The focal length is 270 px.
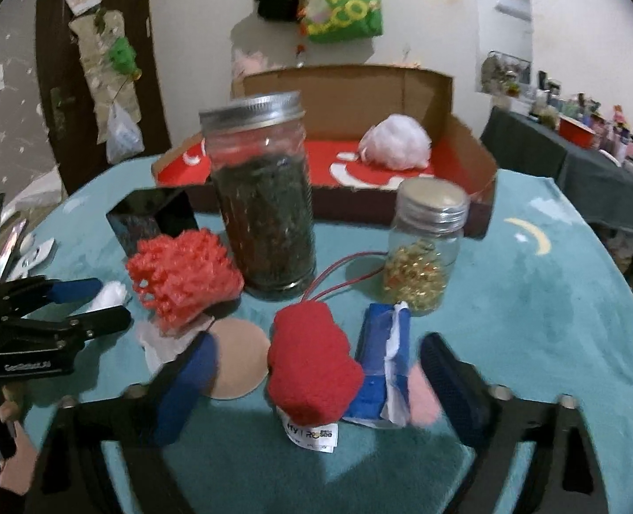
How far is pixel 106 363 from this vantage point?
0.138 metres

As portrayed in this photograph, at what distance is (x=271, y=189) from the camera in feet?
0.440

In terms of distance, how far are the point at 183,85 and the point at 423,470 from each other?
1.782 meters

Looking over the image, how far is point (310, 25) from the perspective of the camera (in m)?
0.793

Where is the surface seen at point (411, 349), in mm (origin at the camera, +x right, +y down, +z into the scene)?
(55, 54, 146)

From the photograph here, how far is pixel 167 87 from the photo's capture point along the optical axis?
1.238 metres

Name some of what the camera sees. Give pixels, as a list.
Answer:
- wall (422, 30)

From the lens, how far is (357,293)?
0.183 m

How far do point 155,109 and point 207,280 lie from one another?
1.715 m

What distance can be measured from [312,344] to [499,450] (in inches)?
3.73

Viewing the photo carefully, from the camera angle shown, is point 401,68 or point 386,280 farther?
point 401,68

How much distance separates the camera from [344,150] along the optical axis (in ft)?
1.312

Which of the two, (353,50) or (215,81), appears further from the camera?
(215,81)

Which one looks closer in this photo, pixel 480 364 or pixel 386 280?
pixel 480 364

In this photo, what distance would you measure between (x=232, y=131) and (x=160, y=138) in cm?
170.6

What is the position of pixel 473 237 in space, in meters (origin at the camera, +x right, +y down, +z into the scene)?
(0.145, -0.019, 0.222)

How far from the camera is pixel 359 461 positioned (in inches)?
3.89

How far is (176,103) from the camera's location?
1.306 metres
